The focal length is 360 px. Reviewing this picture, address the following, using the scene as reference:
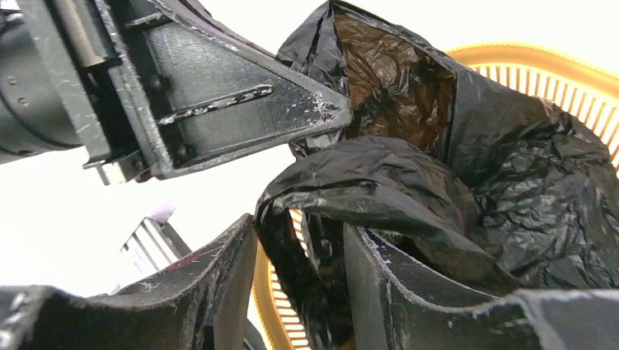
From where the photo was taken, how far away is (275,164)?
662 millimetres

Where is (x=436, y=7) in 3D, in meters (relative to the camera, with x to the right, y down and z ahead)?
(0.227, -0.299, 0.629)

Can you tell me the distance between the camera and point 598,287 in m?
0.178

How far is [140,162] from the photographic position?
0.465 ft

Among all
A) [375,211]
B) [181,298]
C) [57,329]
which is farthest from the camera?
[375,211]

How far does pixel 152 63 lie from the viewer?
0.451 ft

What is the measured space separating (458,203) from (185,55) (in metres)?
0.138

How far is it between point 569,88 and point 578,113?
0.017 metres

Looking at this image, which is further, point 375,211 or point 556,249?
point 556,249

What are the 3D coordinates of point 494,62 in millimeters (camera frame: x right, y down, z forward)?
(120, -73, 229)

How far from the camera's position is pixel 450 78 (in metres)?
0.193

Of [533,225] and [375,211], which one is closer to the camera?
[375,211]

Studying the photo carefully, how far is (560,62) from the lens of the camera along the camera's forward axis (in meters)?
0.206

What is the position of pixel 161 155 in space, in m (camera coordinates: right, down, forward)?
(-0.058, -0.008, 0.139)

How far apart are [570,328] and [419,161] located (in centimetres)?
12.5

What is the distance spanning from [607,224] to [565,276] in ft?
0.115

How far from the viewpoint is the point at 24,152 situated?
16.5cm

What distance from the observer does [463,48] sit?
0.766 feet

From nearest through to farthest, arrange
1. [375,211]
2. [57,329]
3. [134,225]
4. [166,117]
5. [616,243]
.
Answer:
[57,329], [375,211], [166,117], [616,243], [134,225]

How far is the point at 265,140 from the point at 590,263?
17.6 cm

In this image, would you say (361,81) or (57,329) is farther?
(361,81)

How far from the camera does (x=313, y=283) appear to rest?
0.445 feet

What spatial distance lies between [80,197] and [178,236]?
19.2 cm
